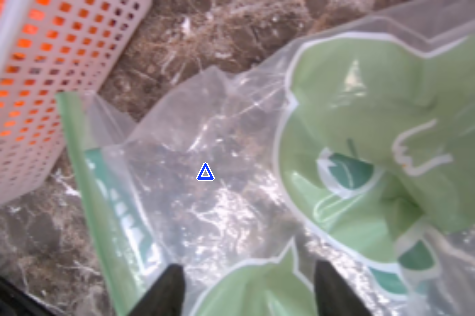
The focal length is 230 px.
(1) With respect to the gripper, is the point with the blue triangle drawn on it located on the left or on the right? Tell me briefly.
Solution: Looks like left.
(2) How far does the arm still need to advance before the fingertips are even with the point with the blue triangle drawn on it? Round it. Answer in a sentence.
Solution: The point with the blue triangle drawn on it: 11 cm.
